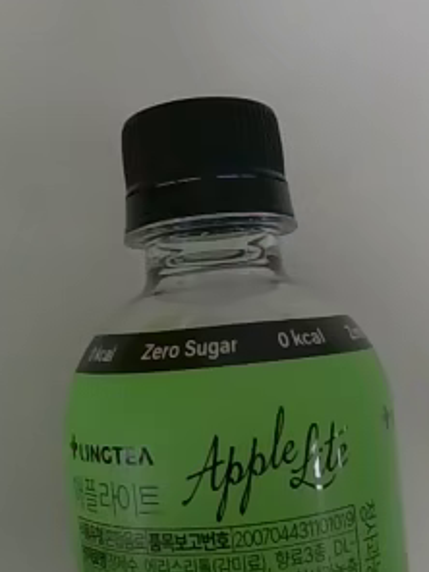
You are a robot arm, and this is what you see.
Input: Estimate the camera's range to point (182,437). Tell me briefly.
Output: In camera coordinates, point (182,437) has a depth of 11.5 cm.
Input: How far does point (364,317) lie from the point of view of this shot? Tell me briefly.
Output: From the viewpoint of this photo, point (364,317) is 18.1 cm away.
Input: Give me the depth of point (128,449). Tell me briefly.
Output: Along the camera's viewing axis, point (128,449) is 11.8 cm out.
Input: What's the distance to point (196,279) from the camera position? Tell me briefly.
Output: Measured from the camera, point (196,279) is 13.5 cm away.
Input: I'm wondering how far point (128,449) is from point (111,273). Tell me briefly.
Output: Point (128,449) lies at a distance from point (111,273) of about 6.7 cm.
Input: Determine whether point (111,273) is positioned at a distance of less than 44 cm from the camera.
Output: yep
